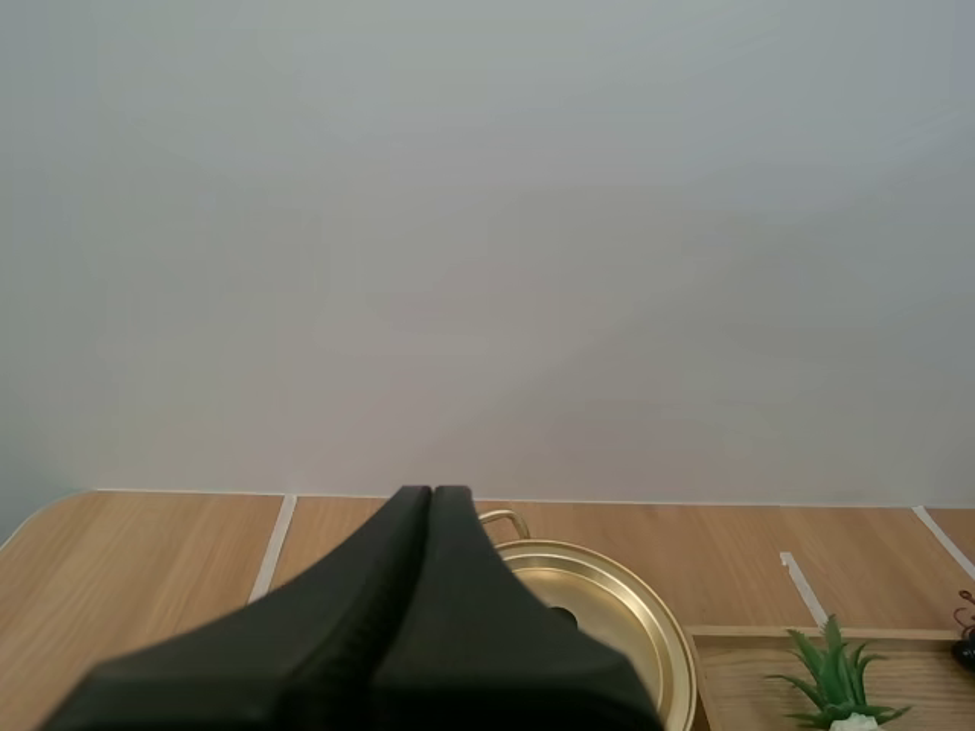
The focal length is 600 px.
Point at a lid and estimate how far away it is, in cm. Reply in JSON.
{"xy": [587, 587], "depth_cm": 40.4}
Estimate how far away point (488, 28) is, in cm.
34.9
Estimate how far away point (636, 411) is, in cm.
51.4
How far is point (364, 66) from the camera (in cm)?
35.8
